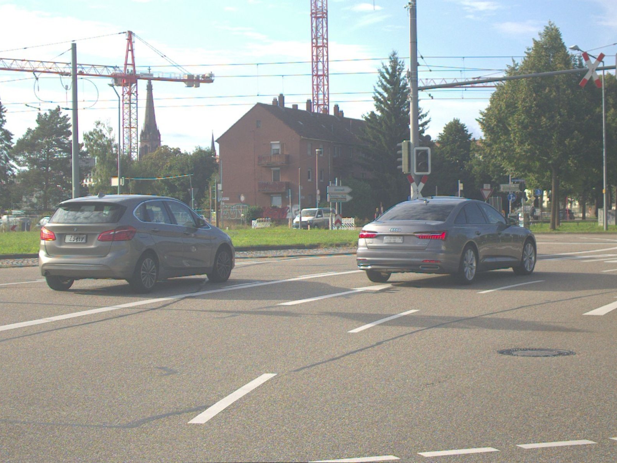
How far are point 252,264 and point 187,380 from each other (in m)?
16.5

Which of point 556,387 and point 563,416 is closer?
point 563,416

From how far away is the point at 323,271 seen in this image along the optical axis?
1008 inches

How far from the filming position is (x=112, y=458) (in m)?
7.90

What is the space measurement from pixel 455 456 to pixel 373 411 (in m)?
1.71

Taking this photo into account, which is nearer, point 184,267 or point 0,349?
point 0,349

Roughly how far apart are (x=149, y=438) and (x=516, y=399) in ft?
10.2

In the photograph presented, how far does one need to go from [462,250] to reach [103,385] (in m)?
11.7

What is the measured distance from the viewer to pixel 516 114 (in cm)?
7783

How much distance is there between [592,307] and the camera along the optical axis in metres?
18.1

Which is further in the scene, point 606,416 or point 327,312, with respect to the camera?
point 327,312

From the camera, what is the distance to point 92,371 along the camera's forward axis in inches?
459

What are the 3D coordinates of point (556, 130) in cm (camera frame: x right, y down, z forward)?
(1423, -575, 7607)

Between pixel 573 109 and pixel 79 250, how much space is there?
5955cm

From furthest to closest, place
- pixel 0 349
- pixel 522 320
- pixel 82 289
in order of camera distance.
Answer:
1. pixel 82 289
2. pixel 522 320
3. pixel 0 349

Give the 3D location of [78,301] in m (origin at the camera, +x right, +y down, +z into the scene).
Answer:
(-3.30, 1.00, 18.94)

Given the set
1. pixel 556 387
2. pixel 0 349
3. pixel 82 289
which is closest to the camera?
pixel 556 387

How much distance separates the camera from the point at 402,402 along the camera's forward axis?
10.1 meters

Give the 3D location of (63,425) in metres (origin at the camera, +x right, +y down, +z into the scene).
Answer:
(-1.66, 1.30, 8.92)

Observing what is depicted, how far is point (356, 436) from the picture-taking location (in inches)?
340

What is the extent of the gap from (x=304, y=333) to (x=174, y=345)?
1798 millimetres

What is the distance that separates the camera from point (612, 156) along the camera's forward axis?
76.8m

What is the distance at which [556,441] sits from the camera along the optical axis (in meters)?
8.55
